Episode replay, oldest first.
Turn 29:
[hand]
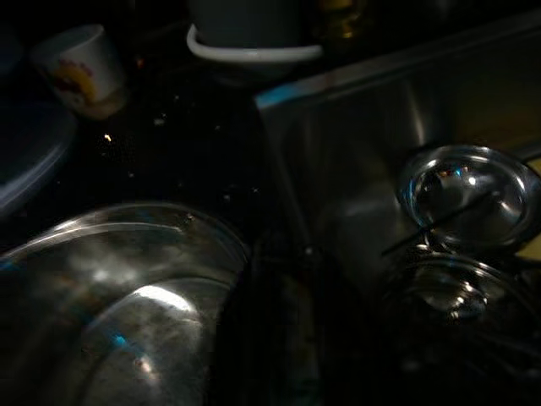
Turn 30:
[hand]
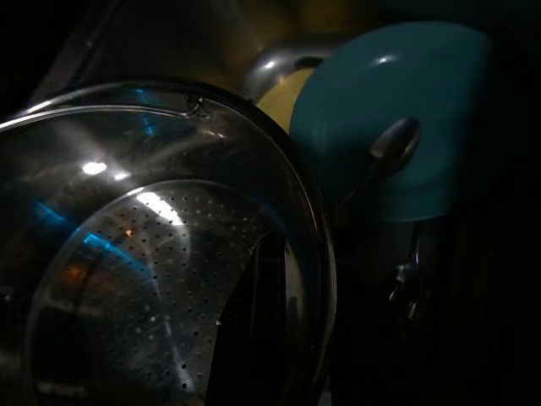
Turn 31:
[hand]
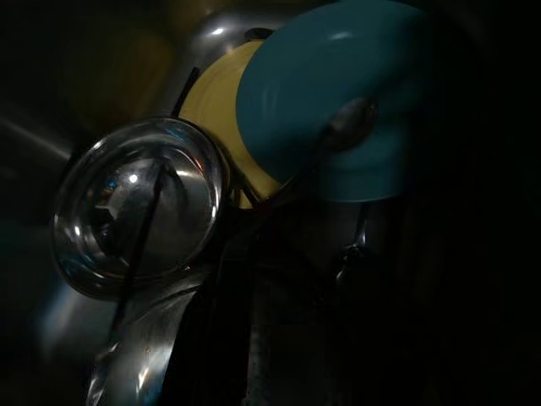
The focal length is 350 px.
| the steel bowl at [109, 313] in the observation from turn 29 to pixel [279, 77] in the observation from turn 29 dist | 30 centimetres |
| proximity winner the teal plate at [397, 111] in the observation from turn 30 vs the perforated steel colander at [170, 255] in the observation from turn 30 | the perforated steel colander |
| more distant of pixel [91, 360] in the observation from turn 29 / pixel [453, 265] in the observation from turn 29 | pixel [453, 265] in the observation from turn 29 |
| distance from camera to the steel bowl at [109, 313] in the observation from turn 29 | 18 centimetres |
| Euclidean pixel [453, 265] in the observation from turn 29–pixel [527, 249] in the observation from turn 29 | 11 centimetres |
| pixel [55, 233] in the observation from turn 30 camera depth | 17 centimetres |
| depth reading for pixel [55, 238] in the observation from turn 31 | 29 centimetres |
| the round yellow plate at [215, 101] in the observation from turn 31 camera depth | 38 centimetres |
